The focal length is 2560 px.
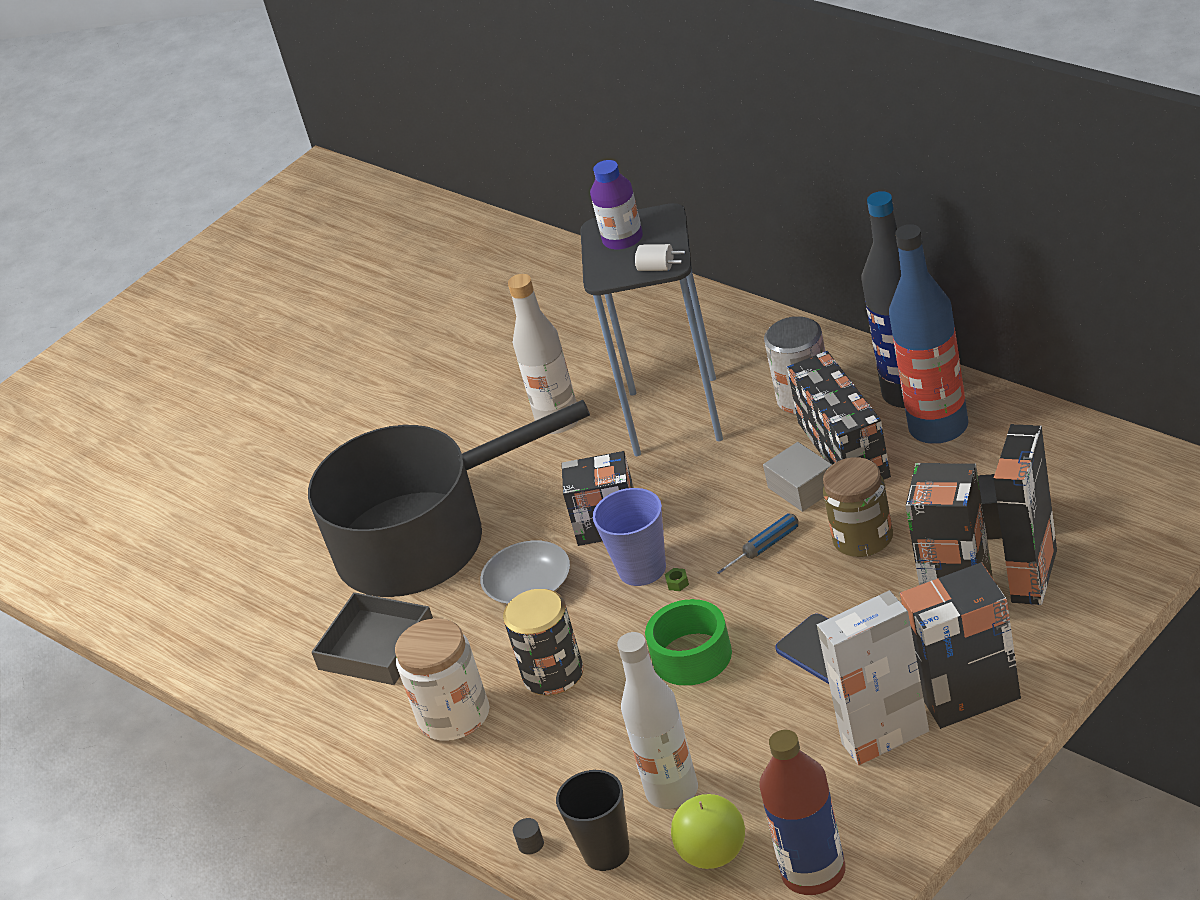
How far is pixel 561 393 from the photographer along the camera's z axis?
131.75 inches

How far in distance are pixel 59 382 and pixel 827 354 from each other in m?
1.168

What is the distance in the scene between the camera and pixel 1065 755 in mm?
3684

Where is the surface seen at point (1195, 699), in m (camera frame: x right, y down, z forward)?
(0.794, 0.333, 3.420)

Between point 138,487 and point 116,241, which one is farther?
point 116,241

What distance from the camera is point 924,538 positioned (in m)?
2.890

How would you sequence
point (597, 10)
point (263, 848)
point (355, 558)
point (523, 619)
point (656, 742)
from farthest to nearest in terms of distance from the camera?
point (263, 848) > point (597, 10) > point (355, 558) > point (523, 619) > point (656, 742)

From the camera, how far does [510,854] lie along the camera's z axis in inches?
111.49

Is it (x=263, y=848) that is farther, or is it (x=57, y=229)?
(x=57, y=229)

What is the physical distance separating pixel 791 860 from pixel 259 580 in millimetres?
915

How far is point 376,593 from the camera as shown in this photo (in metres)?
3.203

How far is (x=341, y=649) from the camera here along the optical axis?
3141 mm

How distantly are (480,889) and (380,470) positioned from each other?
0.741 meters

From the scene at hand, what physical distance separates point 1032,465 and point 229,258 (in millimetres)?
1476

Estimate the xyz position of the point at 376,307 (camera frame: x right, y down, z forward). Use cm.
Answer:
(-32.1, -20.5, 368.8)

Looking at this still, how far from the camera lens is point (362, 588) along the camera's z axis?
321.0 cm

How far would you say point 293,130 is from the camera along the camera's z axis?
5.458 m
